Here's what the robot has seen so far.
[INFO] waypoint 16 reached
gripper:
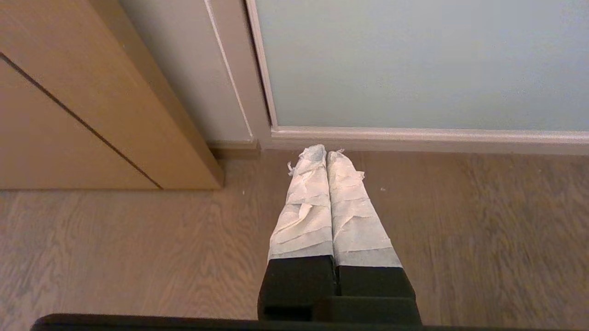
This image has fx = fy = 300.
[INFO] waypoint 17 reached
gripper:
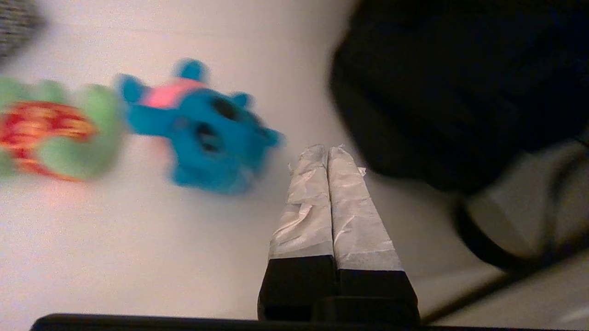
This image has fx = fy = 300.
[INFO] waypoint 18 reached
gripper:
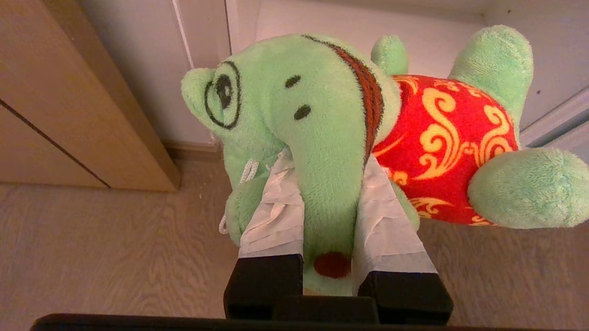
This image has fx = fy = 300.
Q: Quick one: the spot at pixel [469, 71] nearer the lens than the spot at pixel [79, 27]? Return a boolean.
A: true
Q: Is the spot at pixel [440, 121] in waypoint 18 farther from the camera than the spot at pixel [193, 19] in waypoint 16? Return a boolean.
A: false
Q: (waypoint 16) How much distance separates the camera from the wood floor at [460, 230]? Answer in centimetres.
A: 68.7 centimetres
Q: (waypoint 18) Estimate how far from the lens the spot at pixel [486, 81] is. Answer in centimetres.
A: 14.1 centimetres
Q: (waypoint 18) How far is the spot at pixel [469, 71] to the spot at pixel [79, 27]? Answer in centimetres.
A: 37.1 centimetres
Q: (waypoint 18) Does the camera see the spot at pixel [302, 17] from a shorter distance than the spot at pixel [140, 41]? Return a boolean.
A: false
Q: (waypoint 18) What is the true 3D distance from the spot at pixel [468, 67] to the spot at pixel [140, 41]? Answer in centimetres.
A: 45.1 centimetres
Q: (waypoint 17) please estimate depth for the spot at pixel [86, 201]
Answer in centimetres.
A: 29.1 centimetres
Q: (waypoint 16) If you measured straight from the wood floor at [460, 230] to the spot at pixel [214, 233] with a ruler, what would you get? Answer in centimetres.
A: 57.3 centimetres
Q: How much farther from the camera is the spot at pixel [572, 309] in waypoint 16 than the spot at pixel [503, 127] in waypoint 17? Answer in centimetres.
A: 30.2 centimetres
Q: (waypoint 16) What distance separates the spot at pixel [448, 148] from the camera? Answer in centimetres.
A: 76.2 centimetres
